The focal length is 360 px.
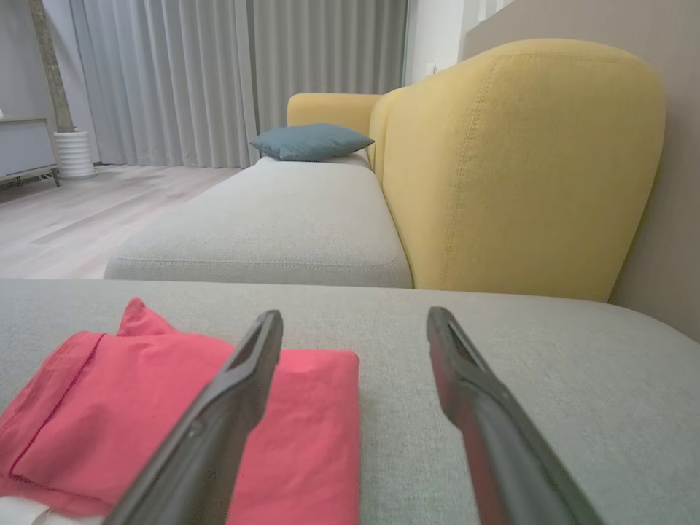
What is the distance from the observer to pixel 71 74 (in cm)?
322.3

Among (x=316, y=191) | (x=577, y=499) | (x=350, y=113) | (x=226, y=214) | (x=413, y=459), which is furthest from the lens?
(x=350, y=113)

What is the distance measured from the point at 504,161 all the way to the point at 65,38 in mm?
4193

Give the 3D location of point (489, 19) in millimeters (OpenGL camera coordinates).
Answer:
(486, 845, -1298)

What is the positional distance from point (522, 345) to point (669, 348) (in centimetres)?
17.1

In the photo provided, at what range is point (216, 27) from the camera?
3276 millimetres

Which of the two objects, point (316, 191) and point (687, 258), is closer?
point (687, 258)

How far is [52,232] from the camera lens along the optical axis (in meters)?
1.73

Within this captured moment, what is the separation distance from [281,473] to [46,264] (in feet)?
5.52

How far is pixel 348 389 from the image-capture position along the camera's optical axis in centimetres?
21.9

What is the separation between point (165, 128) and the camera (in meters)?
3.57

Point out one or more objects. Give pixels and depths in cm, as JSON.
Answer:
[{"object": "blue pillow", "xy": [309, 141], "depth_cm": 167.1}]

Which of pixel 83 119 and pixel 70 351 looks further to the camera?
pixel 83 119

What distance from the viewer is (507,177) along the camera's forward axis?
19.63 inches

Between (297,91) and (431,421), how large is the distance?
12.134 feet

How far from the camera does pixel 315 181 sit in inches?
44.67

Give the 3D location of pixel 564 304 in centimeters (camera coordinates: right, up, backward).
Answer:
(27.1, -5.3, -44.8)

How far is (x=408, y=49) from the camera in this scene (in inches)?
123.31
